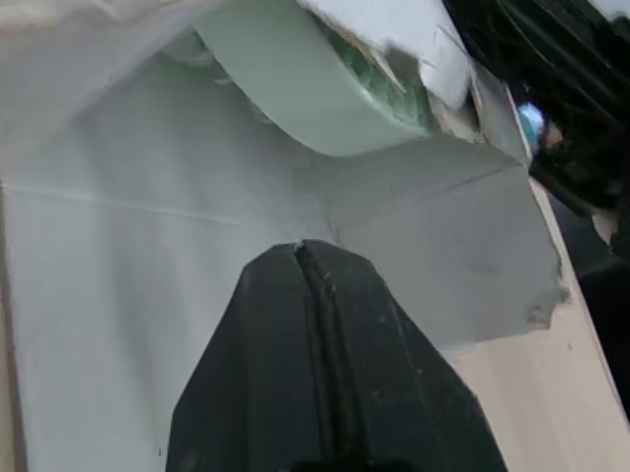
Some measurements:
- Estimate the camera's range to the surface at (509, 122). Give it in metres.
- 0.197 metres.
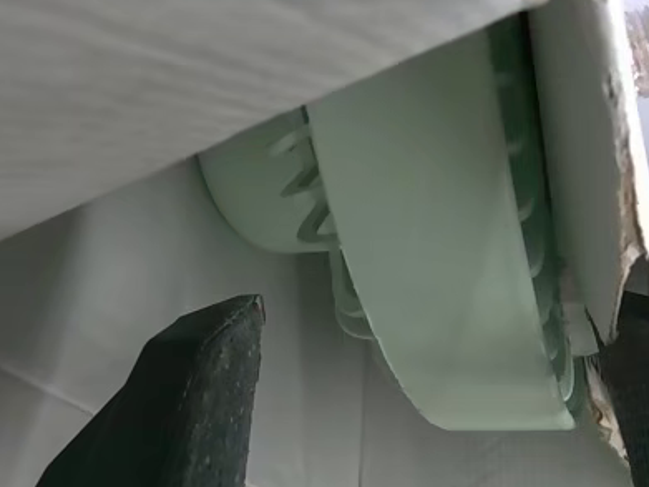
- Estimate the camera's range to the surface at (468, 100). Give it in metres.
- 0.076 metres.
